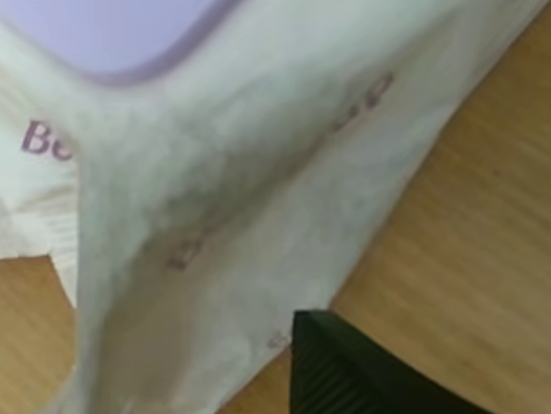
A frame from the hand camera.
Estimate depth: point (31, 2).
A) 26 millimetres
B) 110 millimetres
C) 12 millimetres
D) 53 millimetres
B)
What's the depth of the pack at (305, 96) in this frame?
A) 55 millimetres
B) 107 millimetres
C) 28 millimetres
B)
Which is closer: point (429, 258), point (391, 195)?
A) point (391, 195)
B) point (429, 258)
A)
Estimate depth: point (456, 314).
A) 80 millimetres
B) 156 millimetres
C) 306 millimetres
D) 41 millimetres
B)
